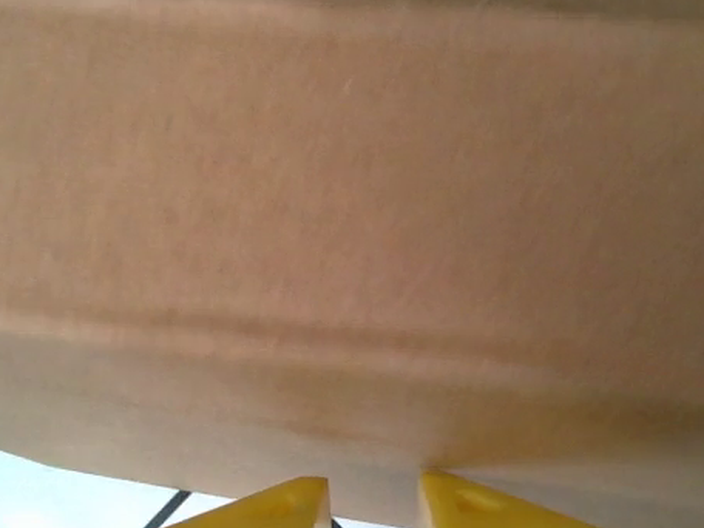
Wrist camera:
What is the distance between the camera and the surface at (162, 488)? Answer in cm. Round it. Looks like 21 cm.
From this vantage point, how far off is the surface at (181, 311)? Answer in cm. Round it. 6 cm or so.
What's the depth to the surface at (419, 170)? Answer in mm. 54 mm, roughly.
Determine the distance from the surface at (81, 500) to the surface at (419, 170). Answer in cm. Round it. About 21 cm.
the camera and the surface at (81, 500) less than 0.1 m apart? no
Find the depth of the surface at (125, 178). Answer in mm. Depth: 58 mm.
